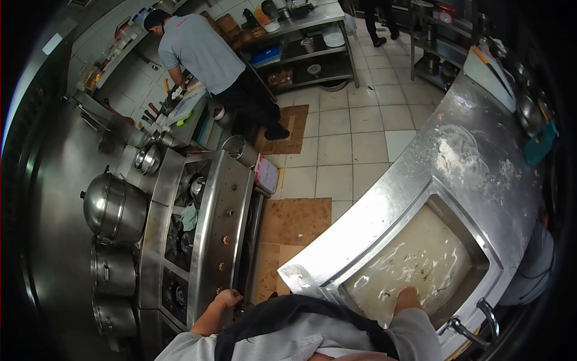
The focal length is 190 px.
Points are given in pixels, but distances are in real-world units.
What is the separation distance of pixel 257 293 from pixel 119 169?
1.53 meters

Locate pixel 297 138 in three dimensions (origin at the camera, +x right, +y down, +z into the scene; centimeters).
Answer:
(12.7, -40.2, 177.6)

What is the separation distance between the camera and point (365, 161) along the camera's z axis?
54.31 inches

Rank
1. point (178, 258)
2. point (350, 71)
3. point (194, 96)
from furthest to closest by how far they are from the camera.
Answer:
point (350, 71)
point (194, 96)
point (178, 258)

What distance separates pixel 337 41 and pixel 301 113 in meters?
0.84

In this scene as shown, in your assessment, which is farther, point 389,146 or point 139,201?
point 389,146

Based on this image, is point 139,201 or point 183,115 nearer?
point 139,201

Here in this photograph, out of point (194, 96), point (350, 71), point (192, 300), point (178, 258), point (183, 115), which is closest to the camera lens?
point (192, 300)

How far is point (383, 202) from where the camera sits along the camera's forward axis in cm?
46.7

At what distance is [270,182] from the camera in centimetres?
155.9

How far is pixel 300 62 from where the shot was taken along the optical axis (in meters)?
1.72

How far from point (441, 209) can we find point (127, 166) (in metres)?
1.88

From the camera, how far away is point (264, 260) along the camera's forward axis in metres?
1.44

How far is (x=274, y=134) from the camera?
1871 mm

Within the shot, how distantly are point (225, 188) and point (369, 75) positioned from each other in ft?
6.17

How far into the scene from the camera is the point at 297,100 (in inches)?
76.98

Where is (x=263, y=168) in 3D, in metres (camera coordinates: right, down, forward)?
(-0.167, -0.089, 1.467)

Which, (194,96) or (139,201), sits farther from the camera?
(194,96)

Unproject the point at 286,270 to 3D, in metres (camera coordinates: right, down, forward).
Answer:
(0.006, 0.274, 0.512)

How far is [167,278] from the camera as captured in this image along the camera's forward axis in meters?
0.88

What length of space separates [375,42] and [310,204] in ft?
7.26

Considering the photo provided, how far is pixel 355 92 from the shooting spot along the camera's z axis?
168.1 centimetres

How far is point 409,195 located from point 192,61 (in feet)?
4.31
